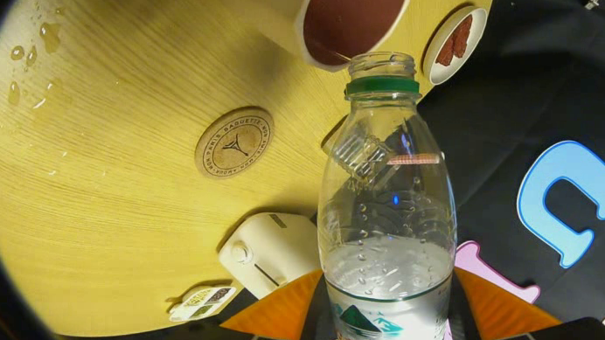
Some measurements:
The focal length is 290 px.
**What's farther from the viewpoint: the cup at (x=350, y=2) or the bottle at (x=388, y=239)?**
cup

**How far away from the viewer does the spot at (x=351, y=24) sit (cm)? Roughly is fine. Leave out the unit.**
15

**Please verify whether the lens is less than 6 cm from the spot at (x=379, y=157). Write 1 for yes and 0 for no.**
0

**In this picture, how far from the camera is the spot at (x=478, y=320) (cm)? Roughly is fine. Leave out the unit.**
7

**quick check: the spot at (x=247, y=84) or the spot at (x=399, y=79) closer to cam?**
spot at (x=399, y=79)

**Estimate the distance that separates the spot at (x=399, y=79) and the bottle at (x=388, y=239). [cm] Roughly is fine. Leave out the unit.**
7

